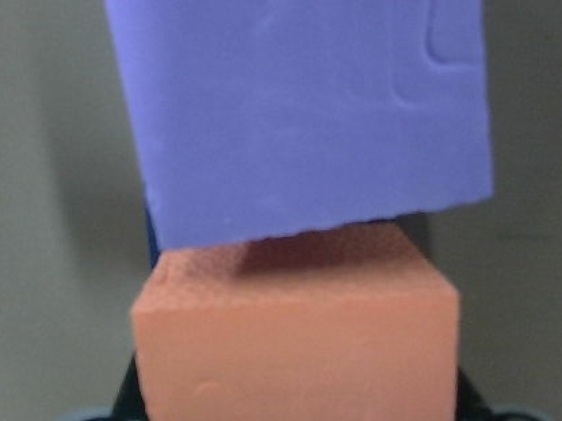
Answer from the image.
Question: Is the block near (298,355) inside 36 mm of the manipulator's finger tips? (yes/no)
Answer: no

